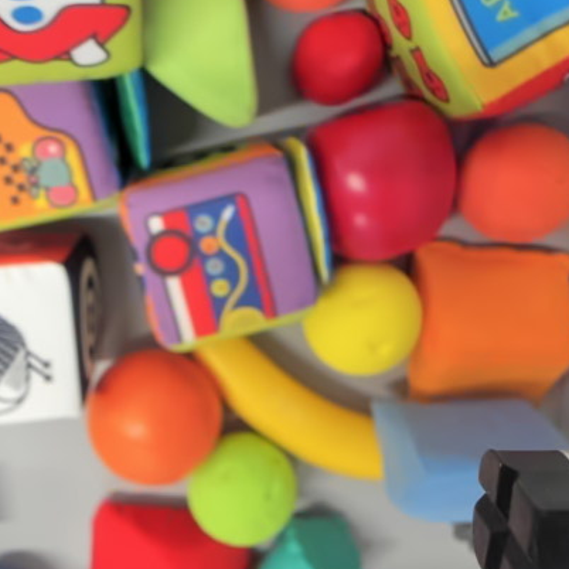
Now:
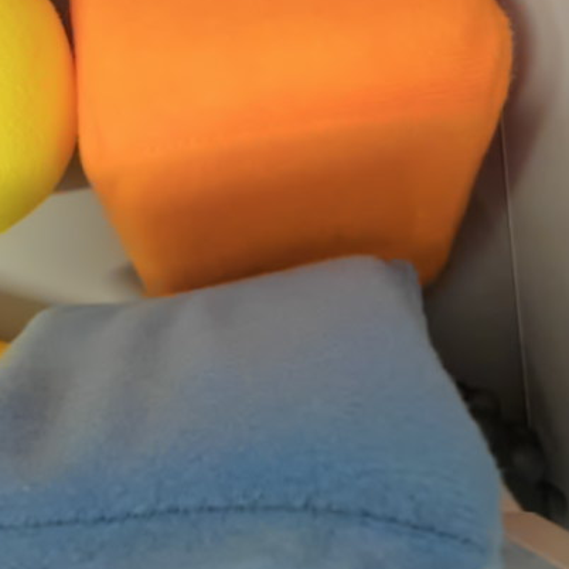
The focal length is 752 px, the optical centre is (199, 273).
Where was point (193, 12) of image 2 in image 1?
[476, 313]
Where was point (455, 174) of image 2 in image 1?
[553, 378]
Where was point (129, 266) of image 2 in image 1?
[398, 383]
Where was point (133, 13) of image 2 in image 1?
[454, 309]
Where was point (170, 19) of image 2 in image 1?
[468, 314]
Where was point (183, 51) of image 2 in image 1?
[472, 327]
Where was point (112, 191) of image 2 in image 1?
[434, 367]
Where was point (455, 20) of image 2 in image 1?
[564, 334]
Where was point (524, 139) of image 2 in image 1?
out of view
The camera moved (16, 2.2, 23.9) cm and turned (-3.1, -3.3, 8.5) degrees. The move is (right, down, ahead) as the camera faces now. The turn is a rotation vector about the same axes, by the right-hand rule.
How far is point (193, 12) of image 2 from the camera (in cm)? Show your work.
Same point in image 1: (476, 313)
Lens distortion: small
Corrected for the turn = (476, 313) rotated by (3.1, 3.3, -8.5) degrees = (526, 227)
Disparity in x = 526 - 193 = 333 px
Pixels from centre = 526 - 199 = 327 px
Depth = (focal length * move right - pixels from centre * move ahead) / disparity = (752 * 16 - 327 * 23.9) / 333 = (12032 - 7815.3) / 333 = 4216.7 / 333 = 12.7 cm
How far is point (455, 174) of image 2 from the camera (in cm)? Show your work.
Same point in image 1: (553, 378)
Lens distortion: small
Corrected for the turn = (553, 378) rotated by (3.1, 3.3, -8.5) degrees = (615, 281)
Disparity in x = 615 - 455 = 160 px
Pixels from centre = 615 - 199 = 416 px
Depth = (focal length * move right - pixels from centre * move ahead) / disparity = (752 * 16 - 416 * 23.9) / 160 = (12032 - 9942.4) / 160 = 2089.6 / 160 = 13.1 cm
